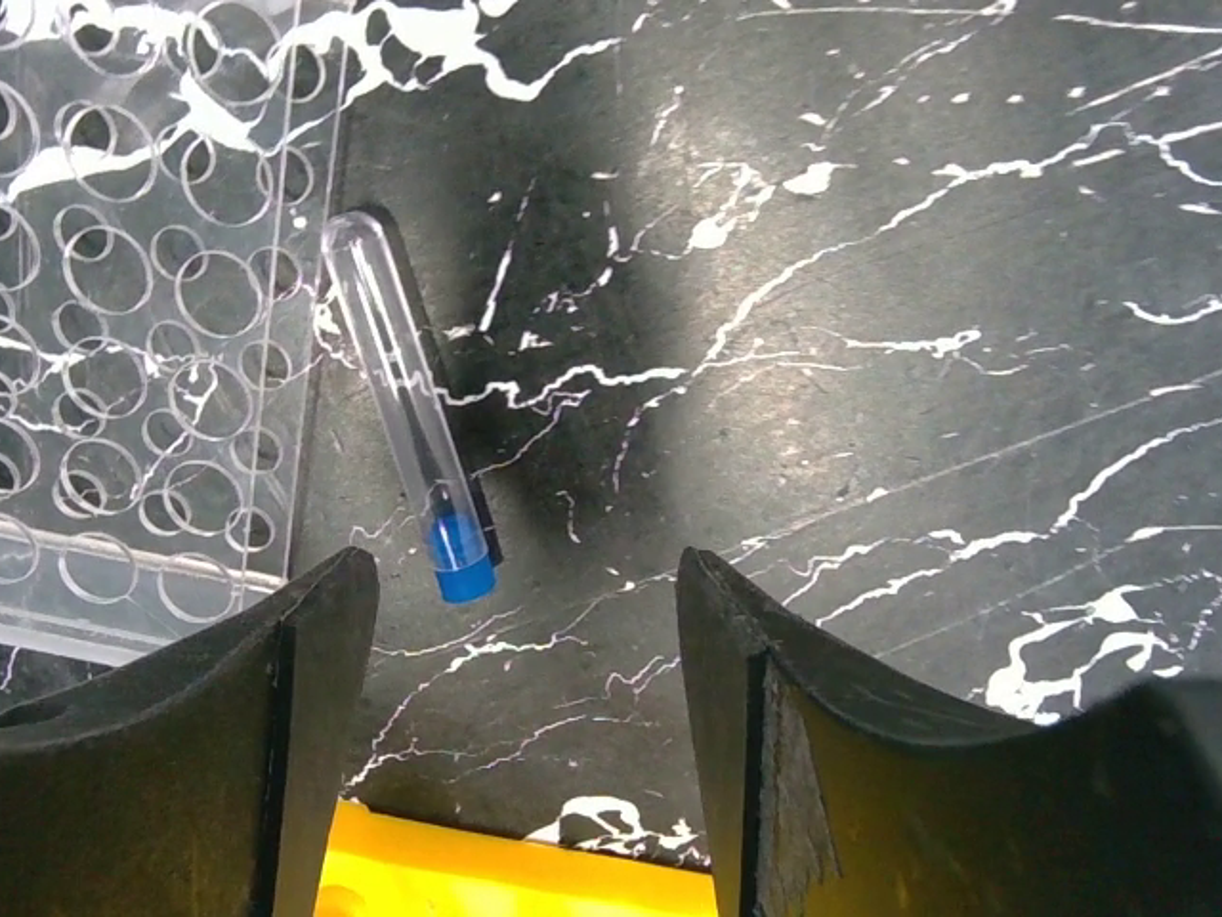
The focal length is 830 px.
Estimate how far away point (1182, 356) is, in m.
0.172
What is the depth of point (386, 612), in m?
0.196
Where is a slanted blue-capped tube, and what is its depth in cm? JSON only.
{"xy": [358, 253], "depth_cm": 16.7}
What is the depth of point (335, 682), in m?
0.123
